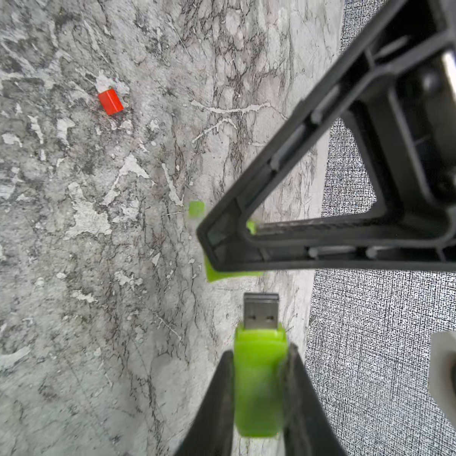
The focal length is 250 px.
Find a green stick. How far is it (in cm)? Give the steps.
Location: (258, 394)
Edge pixels: (234, 363), (281, 367)
Apparent span = √((281 - 234)² + (367 - 363)²) = 47 px
Real span ≈ 1.6 cm
Depth = focal length × real span / apparent span = 250 × 1.6 / 47 = 8.5 cm
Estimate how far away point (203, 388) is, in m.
0.347
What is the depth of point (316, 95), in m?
0.061
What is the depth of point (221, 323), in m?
0.367
